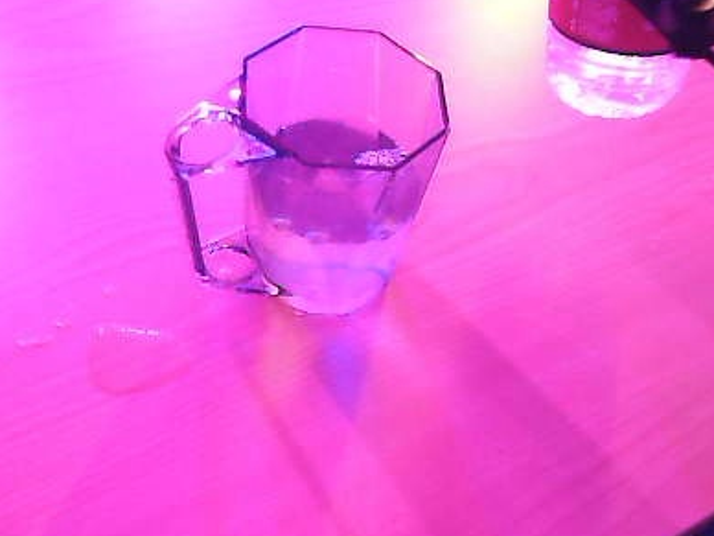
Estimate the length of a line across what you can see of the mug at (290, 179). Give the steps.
Real size: about 11.6 cm
Edges: (246, 290), (350, 30)
Apparent size = sqrt((350 - 246)^2 + (290 - 30)^2) = 280 px
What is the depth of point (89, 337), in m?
0.356
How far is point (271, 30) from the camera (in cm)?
48.9
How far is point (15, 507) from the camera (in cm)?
31.1
